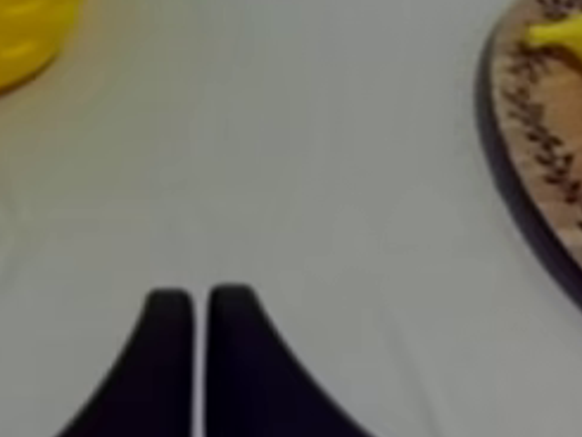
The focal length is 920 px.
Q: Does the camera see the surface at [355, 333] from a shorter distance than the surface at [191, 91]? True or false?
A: True.
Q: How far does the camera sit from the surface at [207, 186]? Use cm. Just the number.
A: 38.7
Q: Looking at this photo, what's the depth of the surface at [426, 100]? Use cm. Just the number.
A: 44.2
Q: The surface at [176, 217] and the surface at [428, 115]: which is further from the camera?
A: surface at [428, 115]
